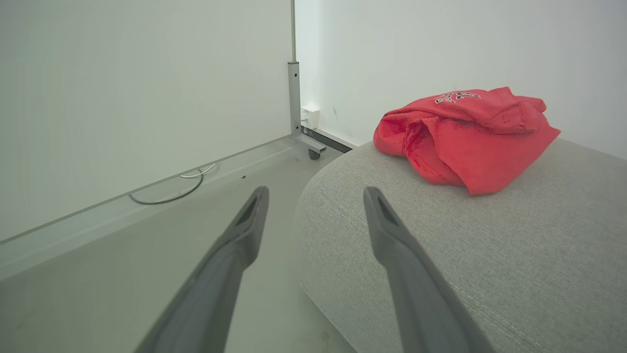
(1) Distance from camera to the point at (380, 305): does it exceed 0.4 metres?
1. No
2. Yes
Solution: 1
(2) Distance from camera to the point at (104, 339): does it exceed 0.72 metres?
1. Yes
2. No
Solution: 2
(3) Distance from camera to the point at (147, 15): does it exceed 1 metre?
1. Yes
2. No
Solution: 2
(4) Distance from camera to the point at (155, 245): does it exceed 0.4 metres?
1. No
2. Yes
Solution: 2
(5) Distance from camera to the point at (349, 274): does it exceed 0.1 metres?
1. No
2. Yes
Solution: 2
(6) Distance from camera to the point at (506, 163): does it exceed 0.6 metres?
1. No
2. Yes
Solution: 1
